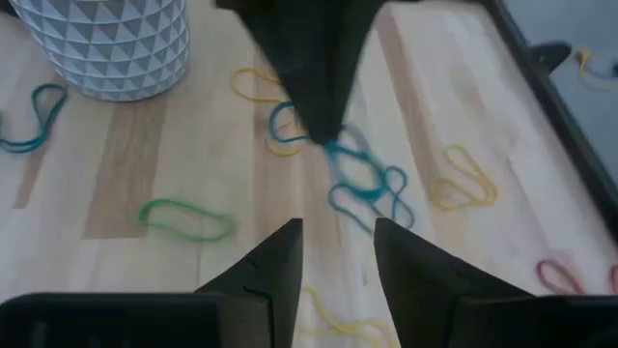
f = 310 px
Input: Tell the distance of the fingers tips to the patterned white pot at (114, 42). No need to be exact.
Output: About 250 millimeters from the patterned white pot at (114, 42).
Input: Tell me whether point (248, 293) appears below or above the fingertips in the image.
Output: In the image, point (248, 293) is below the fingertips.
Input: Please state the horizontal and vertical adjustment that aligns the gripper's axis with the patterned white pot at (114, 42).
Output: To line the gripper up with the patterned white pot at (114, 42) in its own frame, it should move 167 millimeters to the left and 69 millimeters up.
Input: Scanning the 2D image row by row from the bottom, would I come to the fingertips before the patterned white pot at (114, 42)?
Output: Yes.
